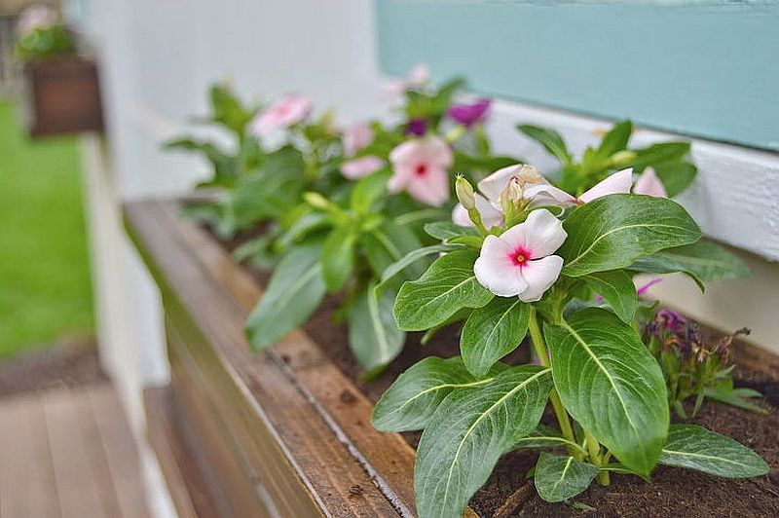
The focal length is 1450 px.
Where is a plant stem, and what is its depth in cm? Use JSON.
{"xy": [553, 393], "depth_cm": 72.3}
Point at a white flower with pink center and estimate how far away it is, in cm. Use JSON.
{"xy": [522, 258], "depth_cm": 66.0}
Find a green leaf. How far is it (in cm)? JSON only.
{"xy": [611, 386], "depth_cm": 63.9}
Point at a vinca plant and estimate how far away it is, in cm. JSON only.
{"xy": [372, 220], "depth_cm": 90.6}
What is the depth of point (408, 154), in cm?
92.3
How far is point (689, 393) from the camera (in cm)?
76.3
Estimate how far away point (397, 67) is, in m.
1.237
